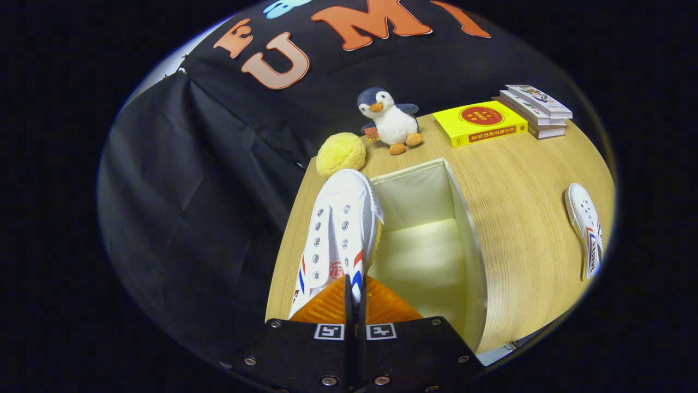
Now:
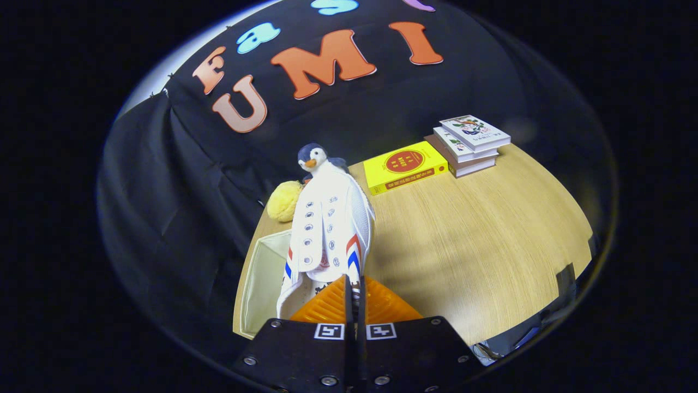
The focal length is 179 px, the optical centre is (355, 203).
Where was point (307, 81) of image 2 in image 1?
[357, 34]
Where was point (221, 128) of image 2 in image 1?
[252, 89]
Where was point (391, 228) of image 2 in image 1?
[484, 183]
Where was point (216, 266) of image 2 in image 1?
[248, 239]
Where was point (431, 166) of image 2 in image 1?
[513, 124]
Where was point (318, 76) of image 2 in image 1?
[369, 30]
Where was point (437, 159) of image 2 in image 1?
[516, 118]
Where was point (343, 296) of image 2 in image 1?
on the gripper
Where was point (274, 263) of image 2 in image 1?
hidden
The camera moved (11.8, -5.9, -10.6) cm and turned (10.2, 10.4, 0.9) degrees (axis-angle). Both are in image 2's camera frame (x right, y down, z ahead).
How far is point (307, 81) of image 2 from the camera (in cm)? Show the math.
In image 1: (357, 34)
Lens distortion: too large to triangulate
Depth ≈ 53.7 cm
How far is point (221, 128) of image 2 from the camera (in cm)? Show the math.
In image 1: (252, 89)
Lens distortion: too large to triangulate
Depth ≈ 64.9 cm
